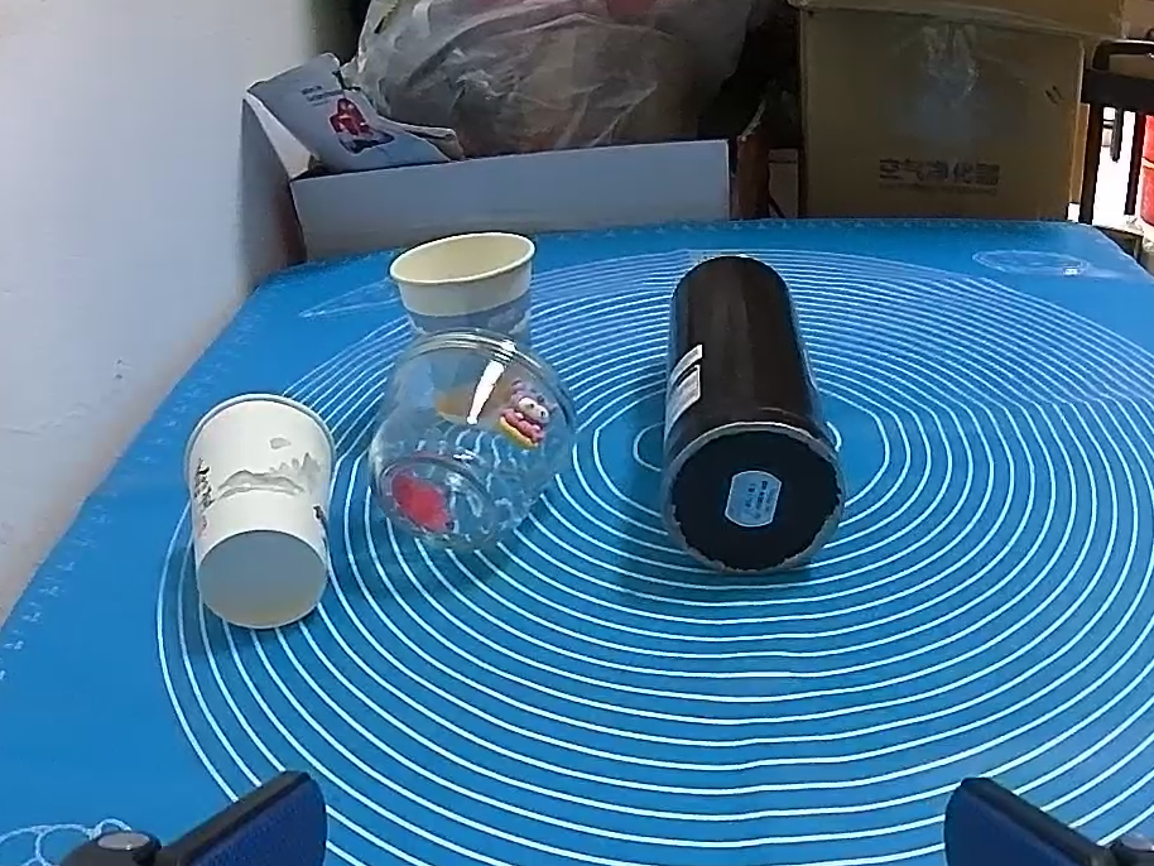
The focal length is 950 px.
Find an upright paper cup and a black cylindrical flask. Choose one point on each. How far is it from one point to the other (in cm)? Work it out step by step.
Upright paper cup: at (462, 279), depth ≈ 41.4 cm
Black cylindrical flask: at (746, 417), depth ≈ 33.4 cm
Difference in the image plane ≈ 14.2 cm
Depth difference = 41.4 - 33.4 = 8.0 cm
Distance = √(difference in the image plane² + depth difference²) = √(14.2² + 8.0²) = 16.3 cm
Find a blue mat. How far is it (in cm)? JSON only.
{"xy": [764, 745], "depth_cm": 29.6}
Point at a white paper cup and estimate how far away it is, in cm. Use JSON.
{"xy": [258, 523], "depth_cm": 32.8}
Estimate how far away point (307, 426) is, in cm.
37.9
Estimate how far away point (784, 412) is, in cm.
34.0
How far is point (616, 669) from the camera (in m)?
0.329
